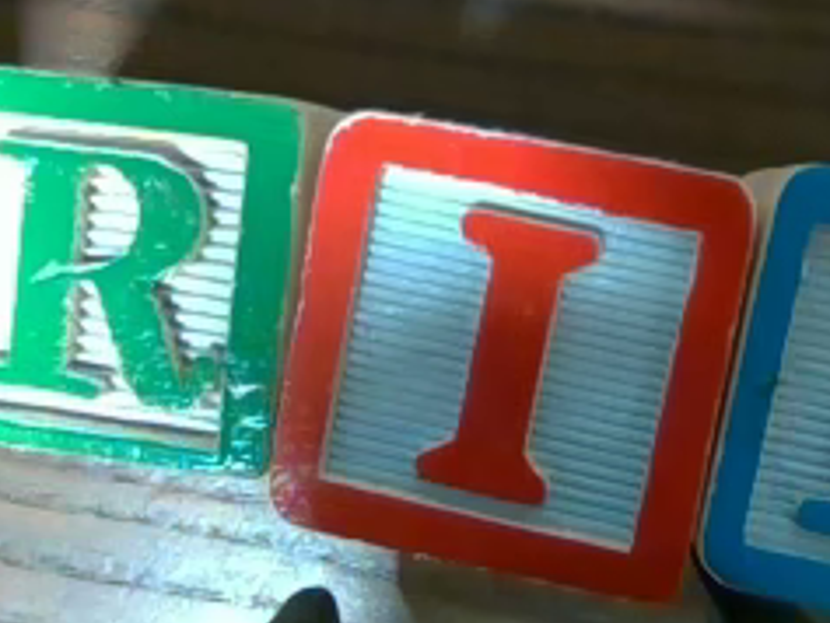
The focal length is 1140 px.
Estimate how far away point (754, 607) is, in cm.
8.4
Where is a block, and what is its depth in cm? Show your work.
Location: (527, 267)
Edges: (298, 315), (718, 393)
Size in the image = √((718 − 298)² + (393 − 315)²) = 427 px
Actual size ≈ 3.0 cm
Distance = focal length × actual size / size in the image = 1140 × 3.0 / 427 = 8.0 cm
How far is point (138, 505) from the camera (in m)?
0.11
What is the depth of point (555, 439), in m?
0.08
